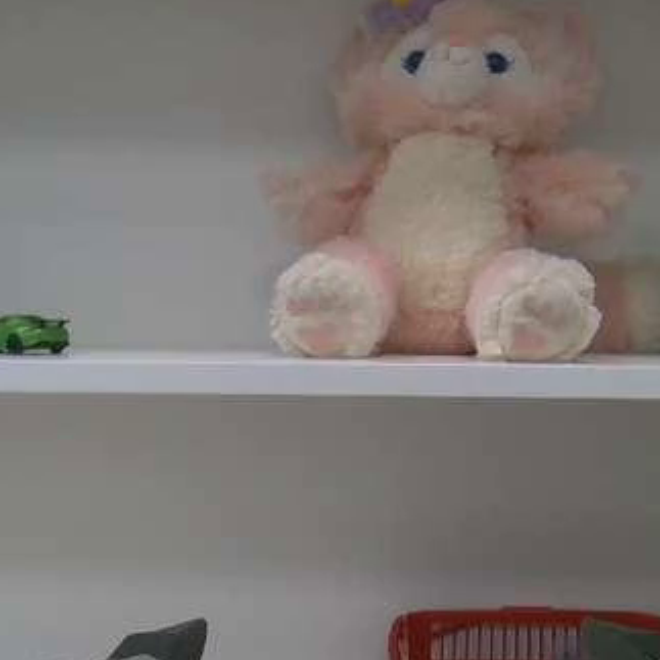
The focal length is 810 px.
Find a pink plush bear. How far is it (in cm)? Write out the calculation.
Location: (458, 103)
Endpoints: (287, 175), (628, 182)
Apparent span = √((628 − 287)² + (182 − 175)²) = 341 px
Actual span ≈ 23.1 cm
Distance from the camera = focal length × actual span / apparent span = 810 × 23.1 / 341 = 54.9 cm
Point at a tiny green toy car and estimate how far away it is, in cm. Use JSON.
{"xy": [17, 332], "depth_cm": 49.6}
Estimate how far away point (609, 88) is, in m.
0.643
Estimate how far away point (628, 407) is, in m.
0.689
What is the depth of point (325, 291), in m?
0.466
